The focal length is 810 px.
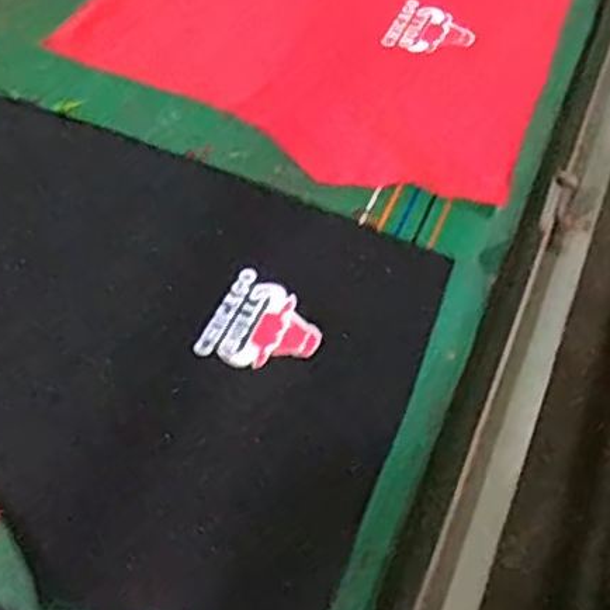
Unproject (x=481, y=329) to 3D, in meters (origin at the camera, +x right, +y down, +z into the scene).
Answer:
(0.140, 0.019, 0.636)

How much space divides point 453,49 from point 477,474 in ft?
1.476

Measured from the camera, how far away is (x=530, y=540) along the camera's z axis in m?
0.541

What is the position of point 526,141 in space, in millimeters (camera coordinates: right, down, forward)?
(209, -155, 753)

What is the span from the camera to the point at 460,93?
779 millimetres

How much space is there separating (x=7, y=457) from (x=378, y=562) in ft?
0.881

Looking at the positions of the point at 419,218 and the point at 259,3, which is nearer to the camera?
the point at 419,218

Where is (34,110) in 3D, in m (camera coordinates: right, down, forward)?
(-0.250, -0.180, 0.761)

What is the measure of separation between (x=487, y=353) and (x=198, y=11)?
1.545 ft

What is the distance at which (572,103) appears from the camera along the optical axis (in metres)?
0.801

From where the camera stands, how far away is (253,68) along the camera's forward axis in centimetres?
79.9

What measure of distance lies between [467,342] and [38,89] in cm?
46.5

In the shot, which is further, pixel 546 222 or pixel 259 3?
pixel 259 3

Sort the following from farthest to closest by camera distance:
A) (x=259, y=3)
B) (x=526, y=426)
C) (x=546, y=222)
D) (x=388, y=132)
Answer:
1. (x=259, y=3)
2. (x=388, y=132)
3. (x=546, y=222)
4. (x=526, y=426)

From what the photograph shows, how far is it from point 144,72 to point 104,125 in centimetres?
7.8

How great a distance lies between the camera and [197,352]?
0.616 m

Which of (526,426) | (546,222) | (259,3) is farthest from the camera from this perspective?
(259,3)

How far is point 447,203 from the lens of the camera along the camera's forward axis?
2.285ft

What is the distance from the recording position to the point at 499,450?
57.8 centimetres

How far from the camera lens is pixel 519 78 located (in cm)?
79.7

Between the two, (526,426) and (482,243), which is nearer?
(526,426)

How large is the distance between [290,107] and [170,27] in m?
0.162

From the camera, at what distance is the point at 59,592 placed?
52.5 centimetres
